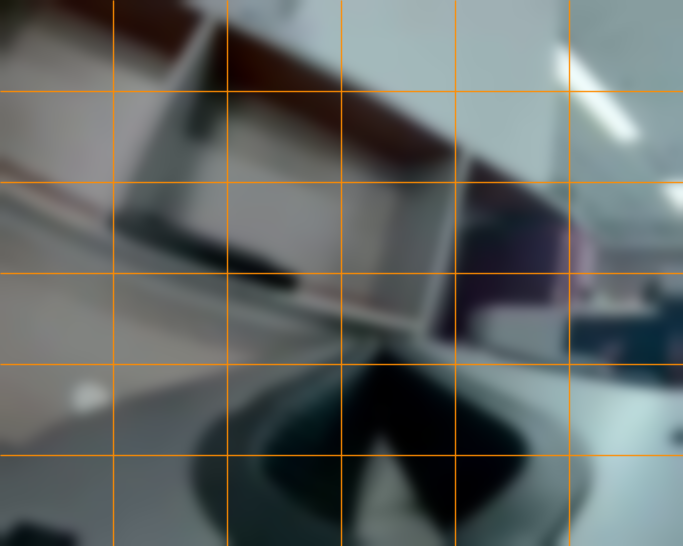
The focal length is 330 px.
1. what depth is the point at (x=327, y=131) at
Roughly 41.4 cm from the viewpoint.
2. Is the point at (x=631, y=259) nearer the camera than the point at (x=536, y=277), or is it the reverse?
Pretty sure it's the point at (x=536, y=277).
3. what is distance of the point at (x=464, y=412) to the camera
Its depth is about 7.7 cm.
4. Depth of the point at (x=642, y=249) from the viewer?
I'd say 403.0 cm.
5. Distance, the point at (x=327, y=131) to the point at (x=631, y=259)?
Roughly 592.3 cm in a straight line.
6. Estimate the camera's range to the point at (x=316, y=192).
42.2 cm or so.
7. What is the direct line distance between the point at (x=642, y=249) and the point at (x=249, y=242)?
Straight line: 601.2 cm.
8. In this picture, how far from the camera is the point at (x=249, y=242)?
Somewhere near 40.1 cm.
